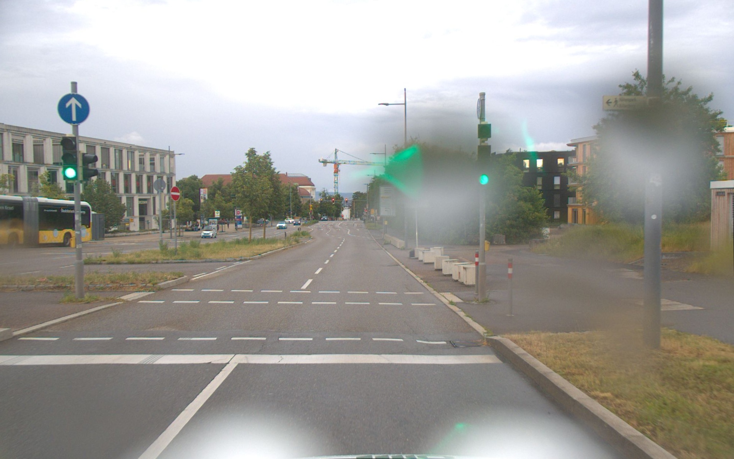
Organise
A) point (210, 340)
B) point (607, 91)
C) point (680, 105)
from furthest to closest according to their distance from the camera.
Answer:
point (680, 105)
point (210, 340)
point (607, 91)

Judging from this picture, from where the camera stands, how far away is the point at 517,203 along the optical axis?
46224 mm

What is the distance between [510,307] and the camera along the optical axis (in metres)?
11.0

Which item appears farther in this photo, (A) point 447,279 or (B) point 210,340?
(A) point 447,279

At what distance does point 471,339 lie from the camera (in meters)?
8.90

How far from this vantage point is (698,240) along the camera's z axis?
2368 cm

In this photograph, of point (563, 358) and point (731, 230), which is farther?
point (731, 230)

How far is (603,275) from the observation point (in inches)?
709

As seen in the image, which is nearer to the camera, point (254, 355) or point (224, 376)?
point (224, 376)

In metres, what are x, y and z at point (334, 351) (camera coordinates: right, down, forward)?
(-0.48, 1.52, 7.80)

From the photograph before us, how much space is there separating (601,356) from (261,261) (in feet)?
69.2

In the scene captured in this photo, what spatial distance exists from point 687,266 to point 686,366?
14103 millimetres

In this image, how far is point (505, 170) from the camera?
159ft

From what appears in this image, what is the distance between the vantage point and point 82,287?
14495 millimetres

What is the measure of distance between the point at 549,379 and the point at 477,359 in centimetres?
140

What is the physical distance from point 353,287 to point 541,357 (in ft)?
31.2

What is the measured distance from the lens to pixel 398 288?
16.0m

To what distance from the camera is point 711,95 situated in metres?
24.9

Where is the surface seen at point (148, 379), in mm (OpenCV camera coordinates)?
(-2299, 1496, 6307)

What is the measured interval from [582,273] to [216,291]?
1098 cm

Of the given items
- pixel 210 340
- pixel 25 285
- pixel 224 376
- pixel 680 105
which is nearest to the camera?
pixel 224 376

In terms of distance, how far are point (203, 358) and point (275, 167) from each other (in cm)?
4531

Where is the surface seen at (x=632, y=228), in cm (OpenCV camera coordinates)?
(1141, 14, 2718)
